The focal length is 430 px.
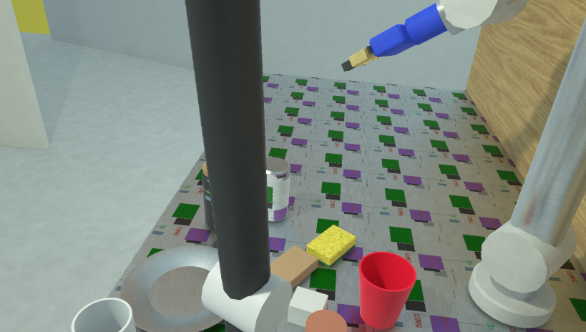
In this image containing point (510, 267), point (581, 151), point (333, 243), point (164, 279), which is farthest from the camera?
point (333, 243)

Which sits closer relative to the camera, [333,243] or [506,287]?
[506,287]

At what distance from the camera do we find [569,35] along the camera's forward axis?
0.964 meters

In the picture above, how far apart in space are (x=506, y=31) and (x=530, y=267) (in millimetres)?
953

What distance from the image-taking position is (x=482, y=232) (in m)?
0.909

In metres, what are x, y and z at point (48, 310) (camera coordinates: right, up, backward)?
(-0.953, -0.564, -1.691)

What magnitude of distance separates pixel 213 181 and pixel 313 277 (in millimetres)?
427

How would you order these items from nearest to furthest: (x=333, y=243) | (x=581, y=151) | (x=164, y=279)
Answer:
(x=581, y=151)
(x=164, y=279)
(x=333, y=243)

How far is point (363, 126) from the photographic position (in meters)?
1.354

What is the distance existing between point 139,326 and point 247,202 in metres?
0.363

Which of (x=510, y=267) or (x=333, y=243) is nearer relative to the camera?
(x=510, y=267)

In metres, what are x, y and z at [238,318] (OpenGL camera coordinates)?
(-0.060, -0.170, -0.481)

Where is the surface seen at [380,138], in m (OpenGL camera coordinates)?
(0.259, 0.082, -1.283)

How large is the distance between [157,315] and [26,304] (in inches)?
54.03

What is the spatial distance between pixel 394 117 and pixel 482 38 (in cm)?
48.2

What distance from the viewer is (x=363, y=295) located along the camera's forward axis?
2.175ft

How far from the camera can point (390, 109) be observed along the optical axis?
1.490m

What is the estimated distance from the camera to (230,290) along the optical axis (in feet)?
1.565

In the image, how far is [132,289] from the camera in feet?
2.331

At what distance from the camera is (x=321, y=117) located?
1397 millimetres

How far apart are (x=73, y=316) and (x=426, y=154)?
56.74 inches

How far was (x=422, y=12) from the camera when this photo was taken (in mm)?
766

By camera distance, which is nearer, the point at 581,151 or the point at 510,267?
the point at 581,151
